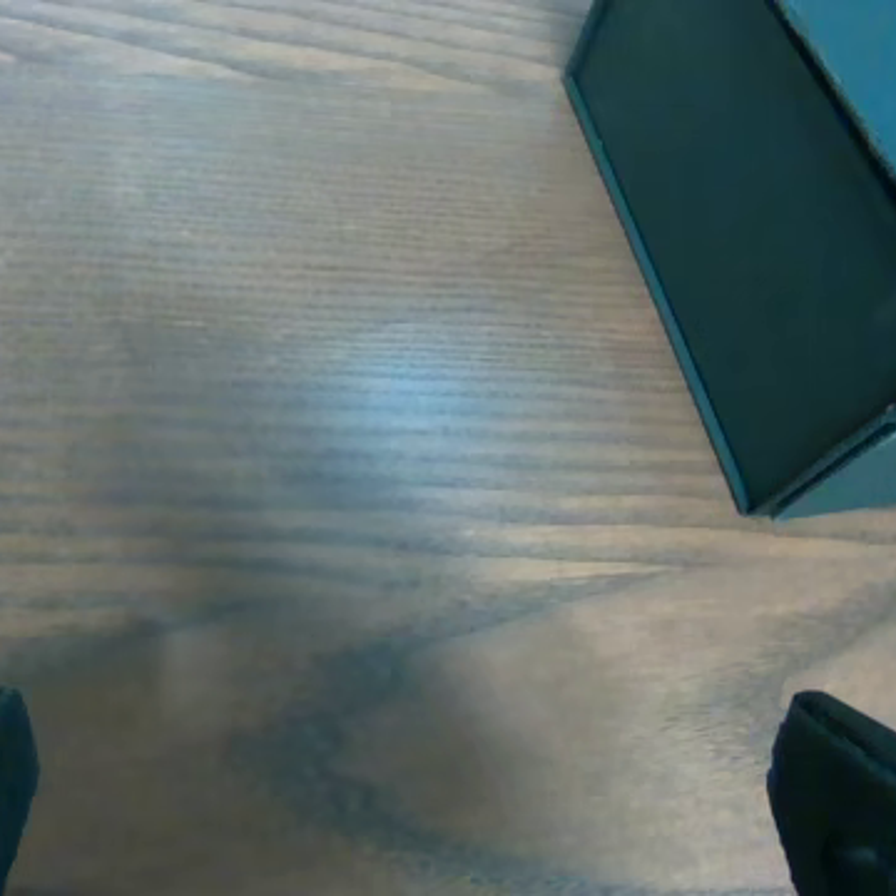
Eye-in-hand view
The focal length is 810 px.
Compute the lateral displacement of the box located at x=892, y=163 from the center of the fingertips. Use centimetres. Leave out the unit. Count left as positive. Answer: -10.4
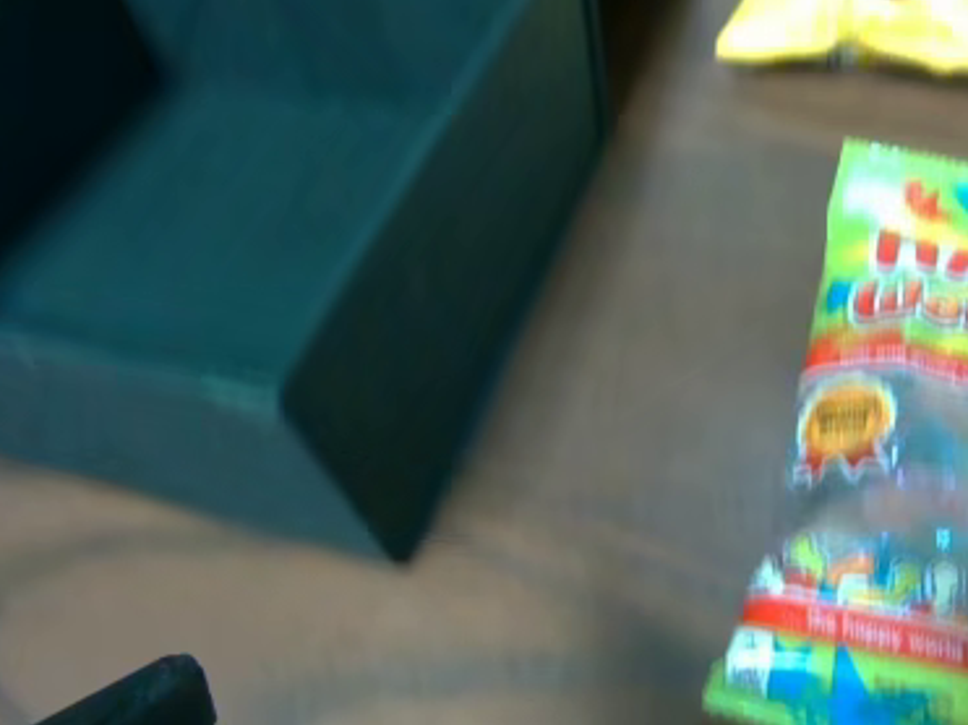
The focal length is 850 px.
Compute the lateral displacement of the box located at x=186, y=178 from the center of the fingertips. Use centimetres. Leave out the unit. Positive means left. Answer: 16.2
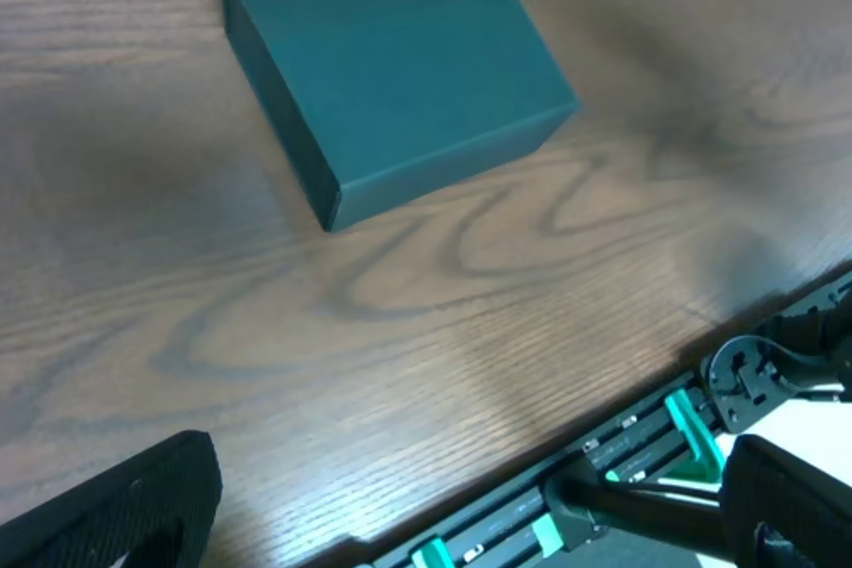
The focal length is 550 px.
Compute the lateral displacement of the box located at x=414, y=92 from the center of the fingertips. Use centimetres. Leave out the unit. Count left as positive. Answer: 3.5
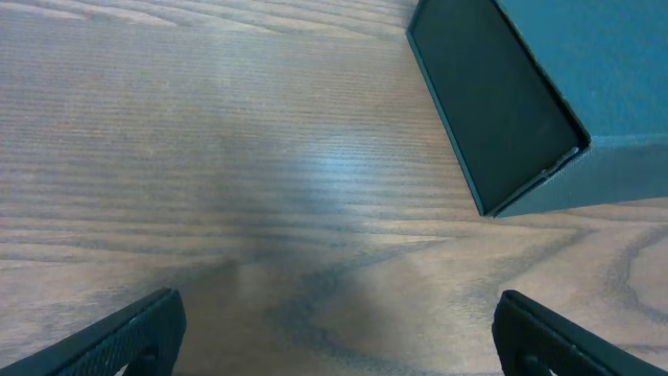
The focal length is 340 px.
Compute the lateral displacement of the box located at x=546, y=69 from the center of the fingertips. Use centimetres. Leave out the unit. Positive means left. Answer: -10.5
